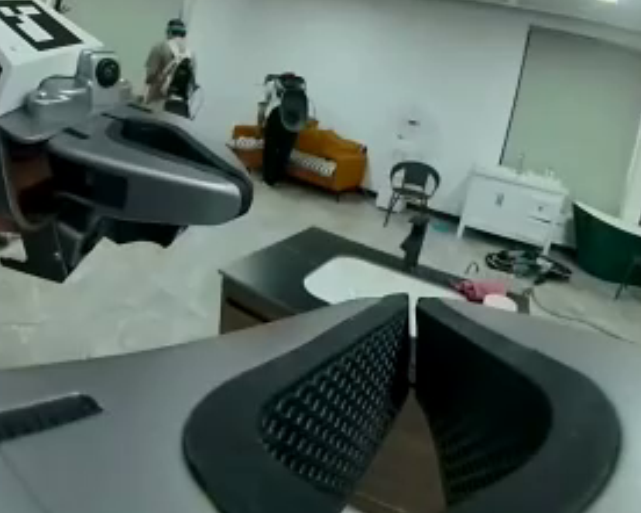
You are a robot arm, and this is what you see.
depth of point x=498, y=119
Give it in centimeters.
347.7 centimeters
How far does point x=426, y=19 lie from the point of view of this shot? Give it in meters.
3.414 meters
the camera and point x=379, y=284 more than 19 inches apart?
yes
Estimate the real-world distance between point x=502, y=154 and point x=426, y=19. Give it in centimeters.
193.8 centimeters
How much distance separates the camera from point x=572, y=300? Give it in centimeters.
257.5 centimeters
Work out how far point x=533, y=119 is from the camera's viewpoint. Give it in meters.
3.313 meters
